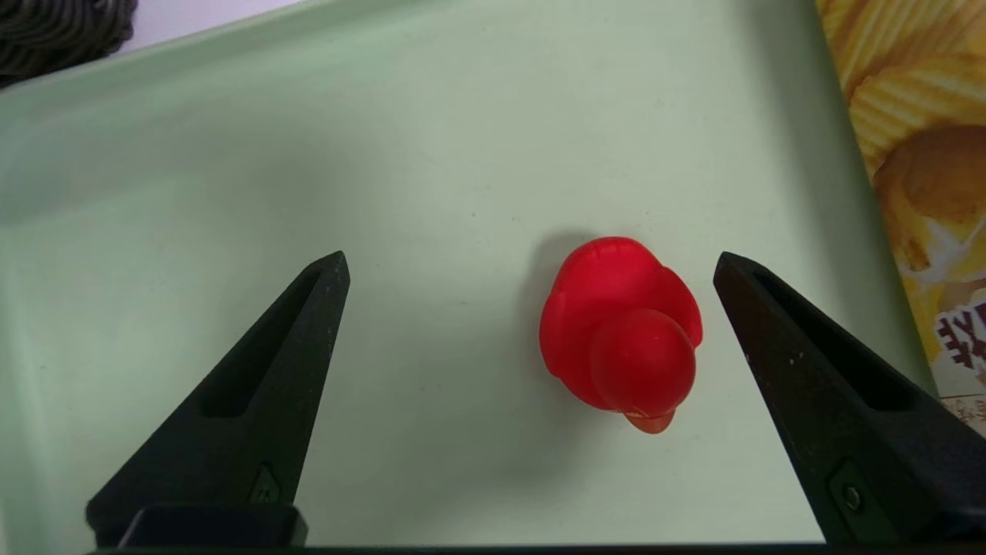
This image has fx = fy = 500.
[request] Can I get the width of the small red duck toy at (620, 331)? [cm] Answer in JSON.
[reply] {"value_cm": 4.3}
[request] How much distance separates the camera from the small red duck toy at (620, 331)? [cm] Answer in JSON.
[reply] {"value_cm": 12.5}
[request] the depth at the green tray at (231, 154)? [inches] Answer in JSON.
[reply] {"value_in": 6.8}
